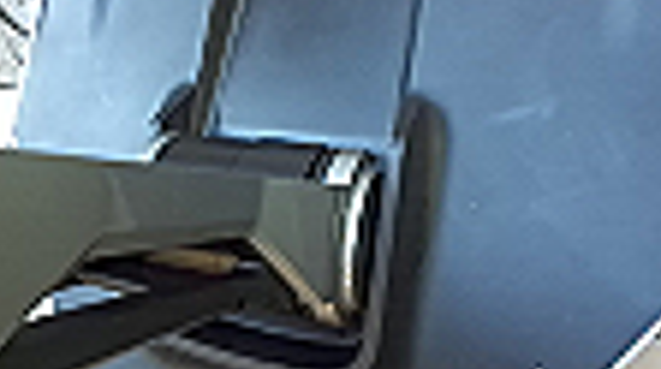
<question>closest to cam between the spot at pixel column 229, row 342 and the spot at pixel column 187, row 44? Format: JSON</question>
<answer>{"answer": "spot at pixel column 229, row 342"}</answer>
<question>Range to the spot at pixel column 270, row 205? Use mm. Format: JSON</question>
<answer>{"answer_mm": 272}</answer>
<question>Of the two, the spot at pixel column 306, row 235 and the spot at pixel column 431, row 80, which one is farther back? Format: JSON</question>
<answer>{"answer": "spot at pixel column 431, row 80"}</answer>
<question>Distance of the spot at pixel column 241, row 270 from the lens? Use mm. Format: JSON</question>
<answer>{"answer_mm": 278}</answer>
